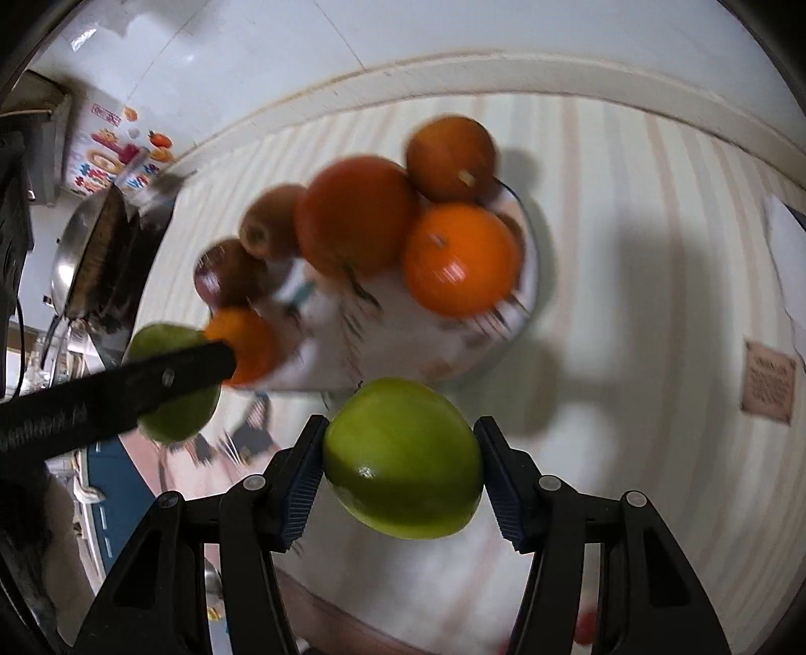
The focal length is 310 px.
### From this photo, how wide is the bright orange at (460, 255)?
58 millimetres.

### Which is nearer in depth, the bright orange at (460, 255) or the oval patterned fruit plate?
The bright orange.

